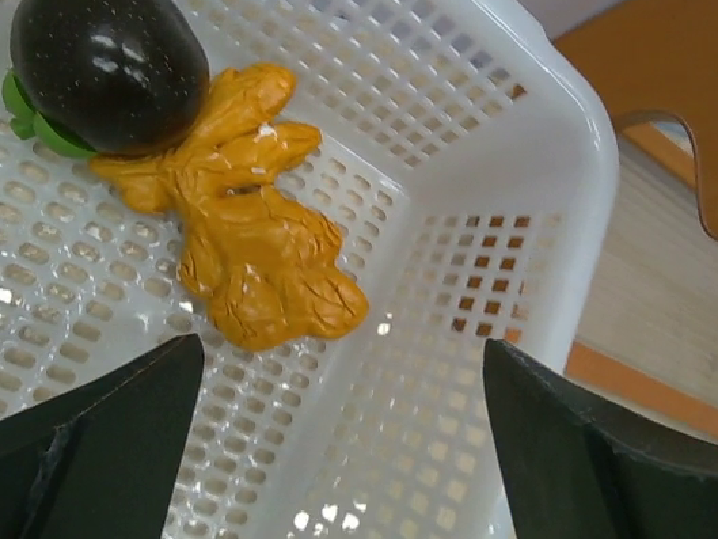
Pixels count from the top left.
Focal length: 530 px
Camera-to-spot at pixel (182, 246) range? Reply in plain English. The depth is 232 mm.
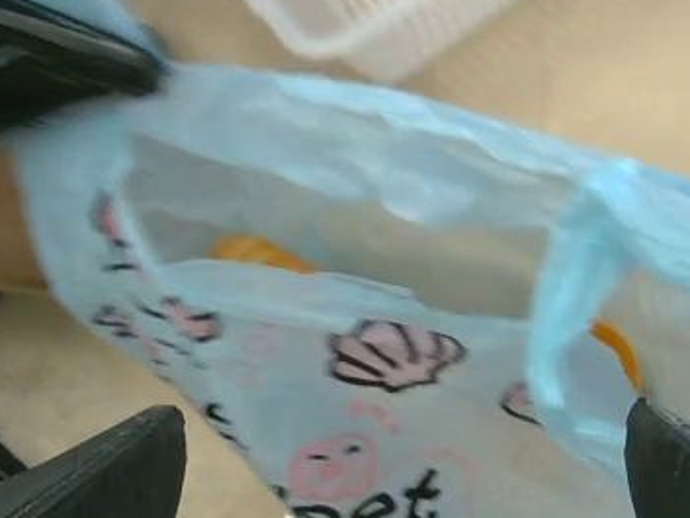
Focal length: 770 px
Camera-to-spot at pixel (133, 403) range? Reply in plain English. The depth is 546 mm.
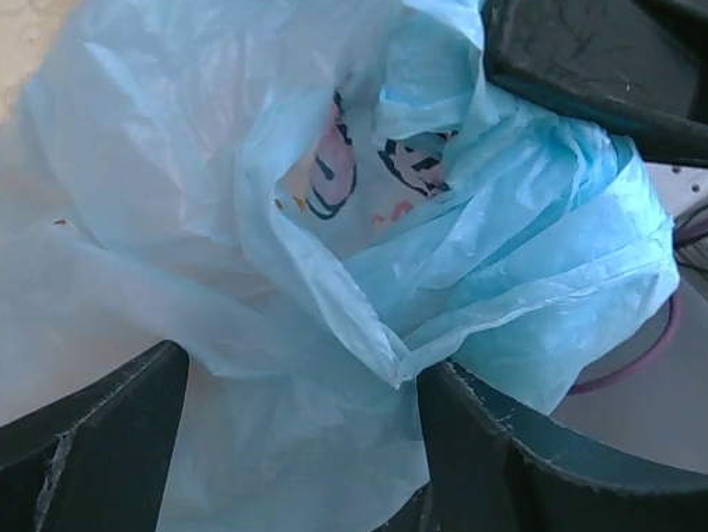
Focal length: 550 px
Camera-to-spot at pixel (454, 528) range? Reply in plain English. The depth is 107 mm.
